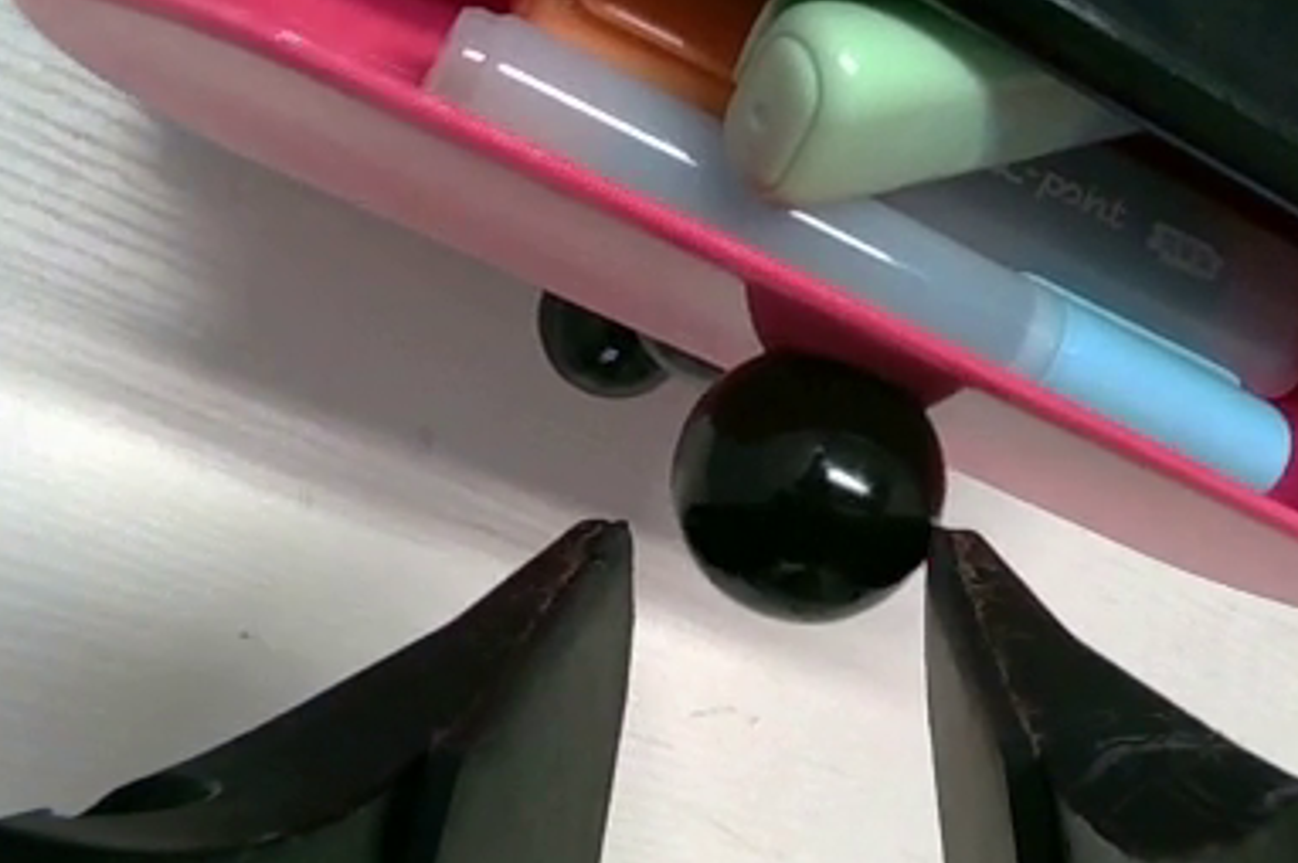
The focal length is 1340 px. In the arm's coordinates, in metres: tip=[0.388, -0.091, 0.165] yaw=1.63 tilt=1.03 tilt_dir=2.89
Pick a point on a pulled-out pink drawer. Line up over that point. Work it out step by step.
Pulled-out pink drawer: at (266, 90)
Going straight down, the gripper lands at: (773, 557)
Gap right in the image ~ -0.054 m
Gap up in the image ~ 0.044 m
Image right, in the arm's axes = (cos(yaw), sin(yaw)) = (cos(1.63), sin(1.63)) = (-0.059, 0.998)
Image up, in the arm's axes = (-sin(yaw), cos(yaw)) = (-0.998, -0.059)
Move = gap right * image right + gap up * image up = -0.054 * (-0.059, 0.998) + 0.044 * (-0.998, -0.059) = (-0.041, -0.056) m
Target = tip + move = (0.388, -0.091) + (-0.041, -0.056) = (0.347, -0.147) m
Distance to move = sqrt((-0.041)**2 + (-0.056)**2) = 0.069 m
Lined up already (within 0.02 m)? 0.069 >= 0.02, so no
